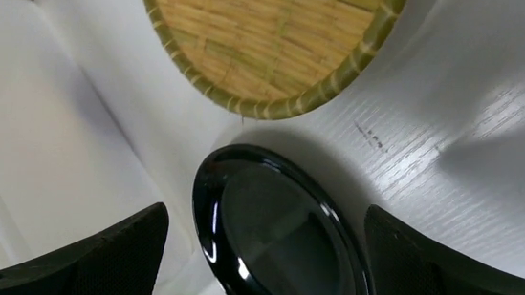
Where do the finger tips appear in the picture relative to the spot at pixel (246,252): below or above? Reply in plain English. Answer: The finger tips appear above the spot at pixel (246,252) in the picture.
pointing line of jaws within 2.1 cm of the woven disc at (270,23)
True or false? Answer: false
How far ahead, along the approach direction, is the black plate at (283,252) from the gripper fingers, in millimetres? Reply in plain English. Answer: The approach depth from the fingertips to the black plate at (283,252) is about 30 mm.
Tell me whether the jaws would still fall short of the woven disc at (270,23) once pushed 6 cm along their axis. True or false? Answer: true
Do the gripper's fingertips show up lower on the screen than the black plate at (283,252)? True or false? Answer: False.
